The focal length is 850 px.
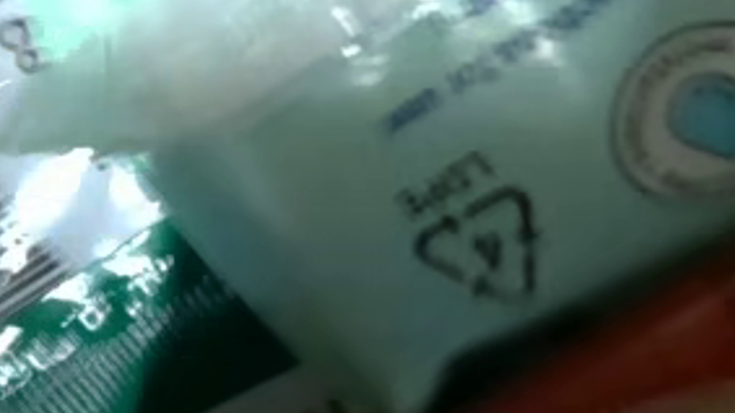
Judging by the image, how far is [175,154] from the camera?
2.59 inches

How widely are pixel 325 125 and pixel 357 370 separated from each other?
0.90 inches

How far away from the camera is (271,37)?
61mm

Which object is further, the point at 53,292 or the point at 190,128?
the point at 53,292

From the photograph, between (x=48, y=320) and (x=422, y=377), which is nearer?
(x=422, y=377)

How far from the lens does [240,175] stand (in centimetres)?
6.3

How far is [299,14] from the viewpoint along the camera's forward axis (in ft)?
0.196

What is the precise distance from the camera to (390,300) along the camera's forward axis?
0.065 m

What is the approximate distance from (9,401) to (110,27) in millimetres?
50

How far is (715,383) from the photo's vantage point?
0.062 m

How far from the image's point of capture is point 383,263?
2.51 inches

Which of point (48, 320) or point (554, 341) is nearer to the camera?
point (554, 341)

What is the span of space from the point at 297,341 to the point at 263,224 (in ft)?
0.061

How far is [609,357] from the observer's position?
0.063 metres

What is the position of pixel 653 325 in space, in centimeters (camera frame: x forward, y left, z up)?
(6.1, -2.1, -0.9)

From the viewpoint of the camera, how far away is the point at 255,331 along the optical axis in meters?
0.085

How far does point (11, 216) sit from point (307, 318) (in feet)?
0.109

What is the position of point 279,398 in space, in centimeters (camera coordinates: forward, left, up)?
(8.7, 0.9, -2.0)

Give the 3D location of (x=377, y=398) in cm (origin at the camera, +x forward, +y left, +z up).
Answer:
(7.2, -0.1, -1.6)

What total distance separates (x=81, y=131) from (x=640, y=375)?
1.92 inches
